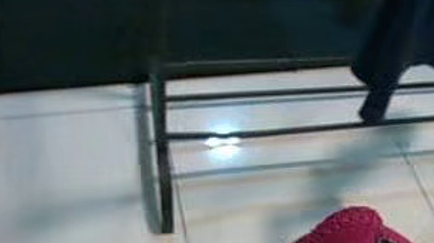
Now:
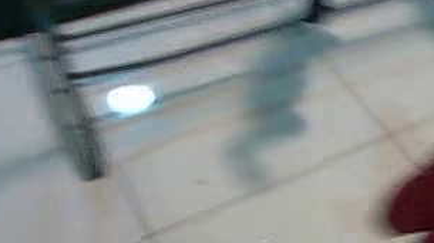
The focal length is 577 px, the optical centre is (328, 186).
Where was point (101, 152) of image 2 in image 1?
[174, 210]
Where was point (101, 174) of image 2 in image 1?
[169, 230]
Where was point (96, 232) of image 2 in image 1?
out of view
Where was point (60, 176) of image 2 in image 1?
[132, 224]
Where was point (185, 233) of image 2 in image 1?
out of view
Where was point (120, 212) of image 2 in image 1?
out of view
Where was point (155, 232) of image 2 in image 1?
out of view
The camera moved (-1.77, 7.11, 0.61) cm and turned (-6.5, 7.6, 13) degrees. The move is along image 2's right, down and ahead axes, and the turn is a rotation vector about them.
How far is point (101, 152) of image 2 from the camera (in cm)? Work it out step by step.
Match in image 1: (174, 210)
Lens distortion: small
Without the rotation = (174, 210) rotated by (6.5, -7.6, -13) degrees = (92, 189)
Parallax in y = 189 − 152 = 37 px
Pixels from centre = 189 − 186 = 3 px
Depth = (focal length × move down − pixels from centre × move ahead) / parallax = (577 × 7.11 − 3 × 0.61) / 37 = (4102.47 − 1.83) / 37 = 4100.64 / 37 = 110.8 cm
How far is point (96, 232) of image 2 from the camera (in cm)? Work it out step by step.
Match in image 1: out of view, so can't triangulate
Depth by eye ≈ 102.0 cm
